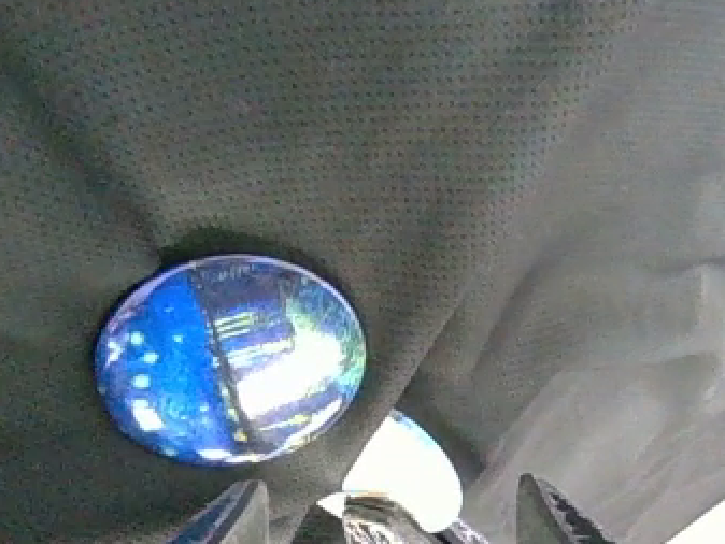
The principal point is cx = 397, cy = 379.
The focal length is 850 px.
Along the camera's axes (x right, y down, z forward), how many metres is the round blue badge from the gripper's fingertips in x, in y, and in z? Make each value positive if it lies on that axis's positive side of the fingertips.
-0.025, -0.022, -0.016
